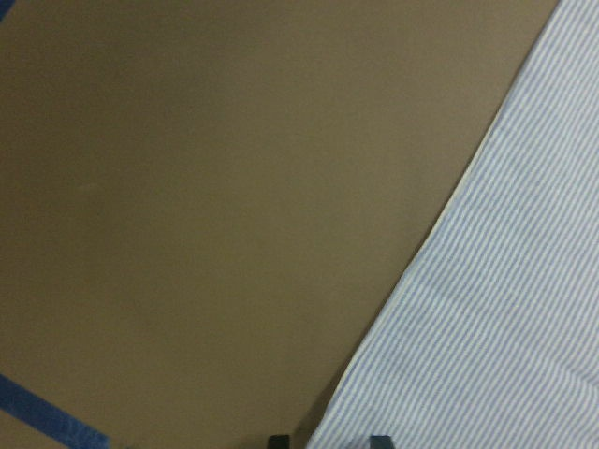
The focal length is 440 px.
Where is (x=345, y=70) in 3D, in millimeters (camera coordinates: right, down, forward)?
(18, -62, 173)

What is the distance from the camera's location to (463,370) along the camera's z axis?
16.7 cm

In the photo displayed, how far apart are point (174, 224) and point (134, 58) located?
0.066m

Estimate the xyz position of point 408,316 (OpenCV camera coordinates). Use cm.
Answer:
(4.2, 3.5, 16.8)

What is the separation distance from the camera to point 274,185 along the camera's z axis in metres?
0.168

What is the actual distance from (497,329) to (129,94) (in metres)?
0.168

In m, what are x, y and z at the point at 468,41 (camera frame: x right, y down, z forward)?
(0.069, -0.076, 0.177)

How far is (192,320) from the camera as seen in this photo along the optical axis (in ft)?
0.531

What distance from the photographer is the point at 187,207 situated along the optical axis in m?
0.165

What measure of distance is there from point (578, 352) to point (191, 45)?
19.4cm

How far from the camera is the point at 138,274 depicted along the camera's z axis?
162 mm

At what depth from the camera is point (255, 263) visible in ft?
0.541

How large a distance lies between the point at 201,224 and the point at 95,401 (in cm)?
7.4

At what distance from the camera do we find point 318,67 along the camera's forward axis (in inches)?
6.78

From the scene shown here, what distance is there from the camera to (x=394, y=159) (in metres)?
0.172

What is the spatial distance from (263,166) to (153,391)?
0.304 ft

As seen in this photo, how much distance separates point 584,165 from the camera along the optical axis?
17.7cm
